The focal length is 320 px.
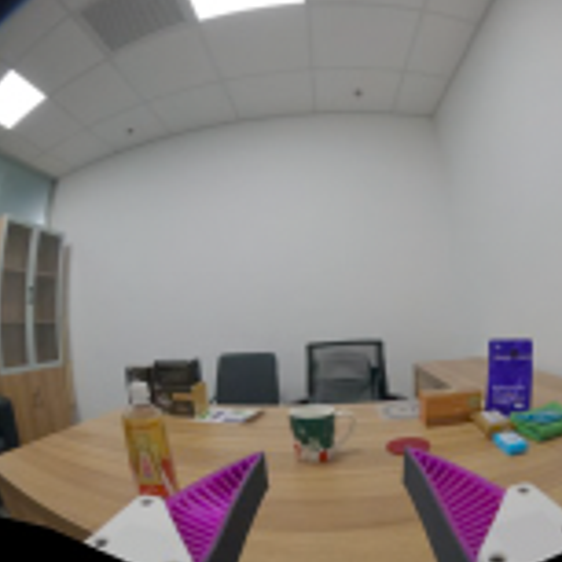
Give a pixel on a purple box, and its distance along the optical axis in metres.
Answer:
(508, 369), 0.610 metres

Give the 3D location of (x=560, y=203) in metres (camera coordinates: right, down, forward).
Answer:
(1.011, -0.348, 0.834)

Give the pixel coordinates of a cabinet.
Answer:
(34, 306)

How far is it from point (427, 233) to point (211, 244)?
1.487m

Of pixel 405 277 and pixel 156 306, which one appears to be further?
pixel 156 306

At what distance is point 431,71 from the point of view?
158.8 centimetres

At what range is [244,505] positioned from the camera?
0.096 m

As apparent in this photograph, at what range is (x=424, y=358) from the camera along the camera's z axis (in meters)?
1.931

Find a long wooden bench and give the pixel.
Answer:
(328, 472)

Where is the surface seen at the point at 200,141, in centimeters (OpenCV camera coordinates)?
(-67.3, -111.6, 232.3)

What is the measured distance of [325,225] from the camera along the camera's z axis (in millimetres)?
2114

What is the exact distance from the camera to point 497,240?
4.567ft

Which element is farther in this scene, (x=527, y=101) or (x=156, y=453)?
(x=527, y=101)

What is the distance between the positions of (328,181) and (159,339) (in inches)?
63.53

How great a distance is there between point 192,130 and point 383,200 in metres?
1.611

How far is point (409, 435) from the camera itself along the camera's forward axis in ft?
1.966

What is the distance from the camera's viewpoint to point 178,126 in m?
2.248

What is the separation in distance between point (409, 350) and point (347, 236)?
0.863 metres

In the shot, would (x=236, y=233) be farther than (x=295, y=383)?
Yes

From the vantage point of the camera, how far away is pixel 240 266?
2.152 meters
